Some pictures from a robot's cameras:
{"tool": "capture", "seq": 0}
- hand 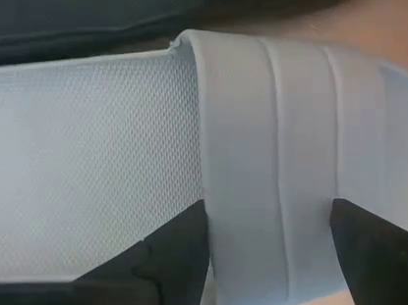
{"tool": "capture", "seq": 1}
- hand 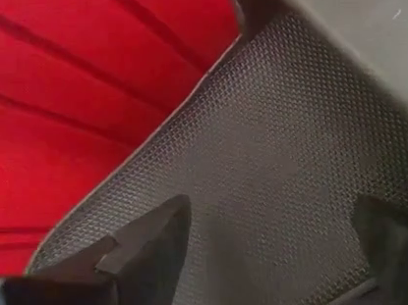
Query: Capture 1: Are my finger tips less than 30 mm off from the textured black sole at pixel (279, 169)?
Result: yes
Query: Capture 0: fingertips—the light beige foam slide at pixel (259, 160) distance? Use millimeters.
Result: approximately 20 mm
